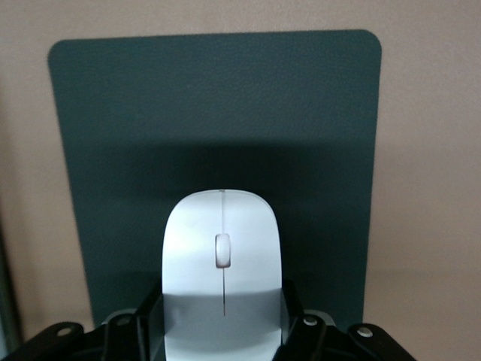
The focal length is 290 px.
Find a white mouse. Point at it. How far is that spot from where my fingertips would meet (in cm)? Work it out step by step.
Where the fingertips would meet: pixel (224, 293), depth ≈ 16.4 cm
White mouse: pixel (222, 274), depth ≈ 14.1 cm
Ahead = object depth − fingertip depth = 14.1 − 16.4 = -2.3 cm
Right of the fingertips ≈ 0.1 cm
Down from the fingertips ≈ -1.9 cm
Total distance = √(ahead² + right² + down²) = √((-2.3)² + 0.1² + (-1.9)²) = 3.0 cm
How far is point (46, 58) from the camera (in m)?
0.14
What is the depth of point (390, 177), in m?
0.16
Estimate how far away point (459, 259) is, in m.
0.17
